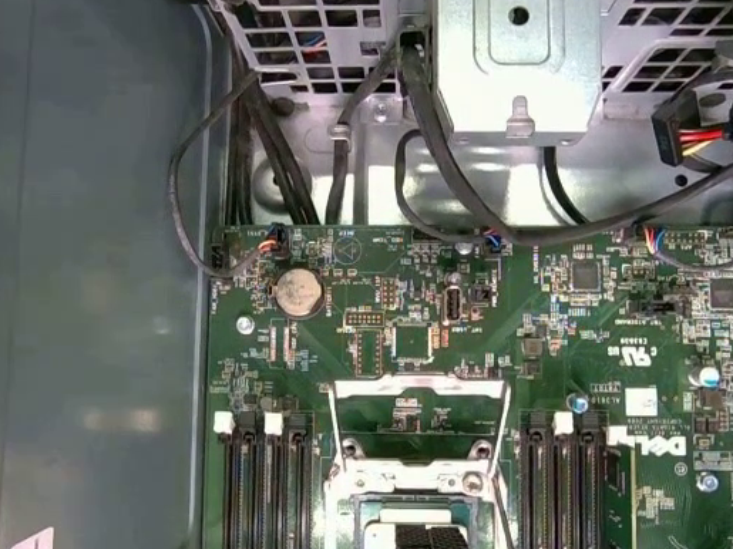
Point x=293, y=100 and the cpu cover at pixel x=419, y=383 are 14.3 centimeters apart.
From where the picture was taken, point x=542, y=306 is about 23.7 centimeters away.
The direct distance between point x=542, y=306 and point x=191, y=498 works out to 16.7 centimeters.
Measured from the camera, the cpu cover at pixel x=419, y=383 is 23.3 centimeters away.
Point x=301, y=467 lies at roughly 23.0 centimeters from the camera.
In camera coordinates, point x=725, y=509 has a depth of 22.0 centimeters.
Along the camera's viewing axis, point x=293, y=100 is 26.9 centimeters out.
